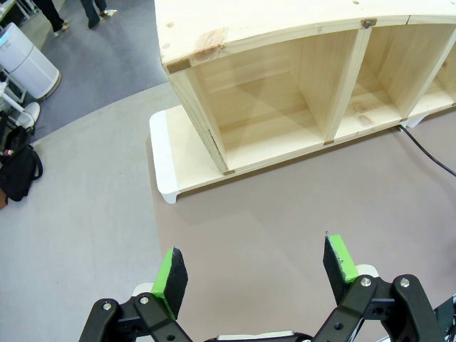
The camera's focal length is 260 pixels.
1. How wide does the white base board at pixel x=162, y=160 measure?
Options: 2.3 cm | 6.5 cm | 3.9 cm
3.9 cm
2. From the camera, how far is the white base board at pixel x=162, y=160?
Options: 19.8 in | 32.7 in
19.8 in
